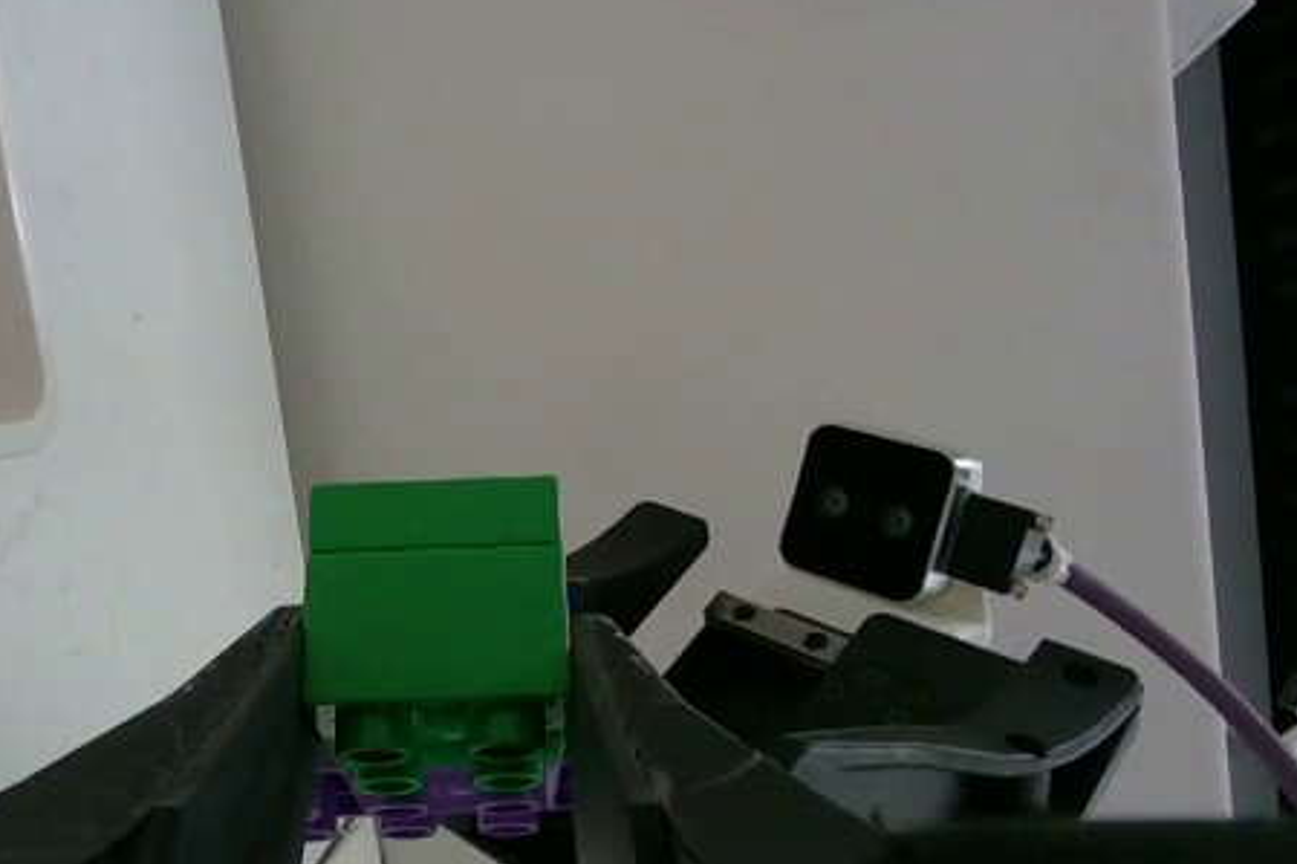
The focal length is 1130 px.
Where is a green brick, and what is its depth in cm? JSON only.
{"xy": [411, 515], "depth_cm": 14.2}
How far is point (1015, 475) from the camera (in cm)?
68.6
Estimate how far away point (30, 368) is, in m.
0.24
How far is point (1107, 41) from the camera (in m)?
0.66
